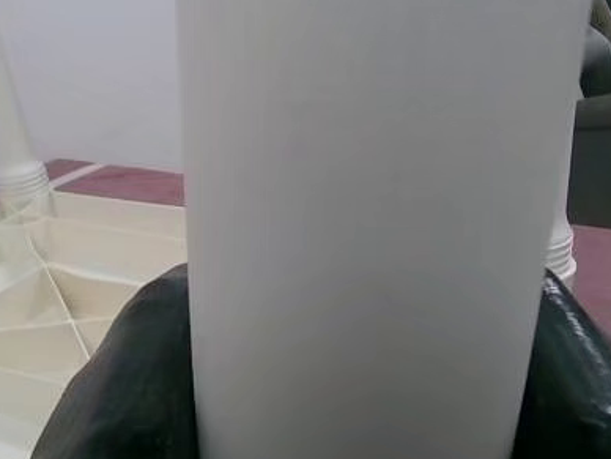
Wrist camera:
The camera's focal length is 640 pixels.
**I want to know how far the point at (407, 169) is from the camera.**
5.4 cm

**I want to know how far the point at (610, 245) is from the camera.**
52.1 cm

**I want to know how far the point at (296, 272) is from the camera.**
5.5 cm

